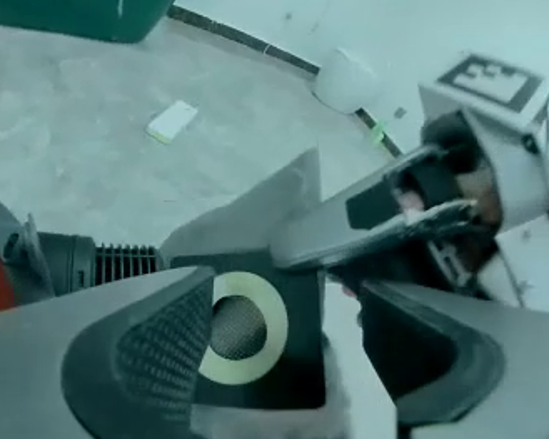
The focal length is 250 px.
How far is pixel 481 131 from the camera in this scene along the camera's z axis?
9.3 centimetres

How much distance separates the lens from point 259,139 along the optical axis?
3.464ft

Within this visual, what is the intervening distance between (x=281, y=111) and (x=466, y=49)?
1.76 m

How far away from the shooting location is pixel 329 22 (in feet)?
5.89

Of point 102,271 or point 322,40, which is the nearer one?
point 102,271

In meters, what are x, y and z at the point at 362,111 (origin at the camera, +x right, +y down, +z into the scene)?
(0.883, -1.053, 2.239)

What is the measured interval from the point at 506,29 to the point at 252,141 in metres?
2.29

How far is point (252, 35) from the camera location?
1.67 m

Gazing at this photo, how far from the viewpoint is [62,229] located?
0.46 metres

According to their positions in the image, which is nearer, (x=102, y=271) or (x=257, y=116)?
(x=102, y=271)

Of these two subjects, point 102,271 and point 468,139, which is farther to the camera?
point 102,271

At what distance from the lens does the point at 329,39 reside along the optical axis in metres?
1.97

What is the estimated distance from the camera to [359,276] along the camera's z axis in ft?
0.48

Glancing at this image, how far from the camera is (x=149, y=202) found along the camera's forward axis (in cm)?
61.6

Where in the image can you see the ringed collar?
(287, 371)

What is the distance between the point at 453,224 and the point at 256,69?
1.75 m

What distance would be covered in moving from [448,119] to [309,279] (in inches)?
4.45

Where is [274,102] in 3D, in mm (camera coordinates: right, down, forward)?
(-5, -678, 1360)
